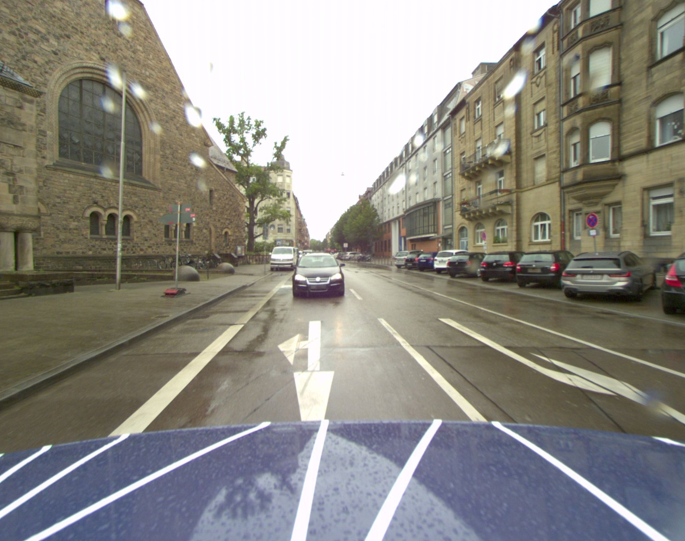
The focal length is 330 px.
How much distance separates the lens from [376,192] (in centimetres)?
7843

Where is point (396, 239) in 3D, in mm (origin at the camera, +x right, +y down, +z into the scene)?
(10105, -5908, 63833)

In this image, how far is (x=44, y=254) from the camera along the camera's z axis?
1659 centimetres

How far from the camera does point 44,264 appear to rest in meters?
16.5

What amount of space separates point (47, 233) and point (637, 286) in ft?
81.1

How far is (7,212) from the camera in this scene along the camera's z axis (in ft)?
32.1

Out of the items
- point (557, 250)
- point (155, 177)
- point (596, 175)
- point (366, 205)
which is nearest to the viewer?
point (596, 175)

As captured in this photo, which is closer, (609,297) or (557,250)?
(609,297)

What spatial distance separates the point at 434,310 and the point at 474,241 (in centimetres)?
2318

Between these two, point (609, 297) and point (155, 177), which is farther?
point (155, 177)

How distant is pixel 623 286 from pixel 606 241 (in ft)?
30.5

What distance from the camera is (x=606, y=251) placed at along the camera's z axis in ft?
56.3

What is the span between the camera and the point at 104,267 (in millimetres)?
19477

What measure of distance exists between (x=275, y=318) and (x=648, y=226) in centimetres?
1684

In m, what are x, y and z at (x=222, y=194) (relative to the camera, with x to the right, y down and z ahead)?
(-11.42, -7.25, 30.74)

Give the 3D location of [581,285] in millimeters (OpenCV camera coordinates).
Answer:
(7055, 421, 10311)

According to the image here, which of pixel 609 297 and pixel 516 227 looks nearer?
pixel 609 297

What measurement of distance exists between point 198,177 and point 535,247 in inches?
1005

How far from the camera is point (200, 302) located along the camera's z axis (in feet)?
34.0

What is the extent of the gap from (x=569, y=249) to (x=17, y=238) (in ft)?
82.7

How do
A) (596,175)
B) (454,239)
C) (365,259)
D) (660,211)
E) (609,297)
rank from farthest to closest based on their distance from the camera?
(365,259)
(454,239)
(596,175)
(660,211)
(609,297)

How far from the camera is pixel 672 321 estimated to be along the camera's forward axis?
820 cm

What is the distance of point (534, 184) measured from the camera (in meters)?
22.3
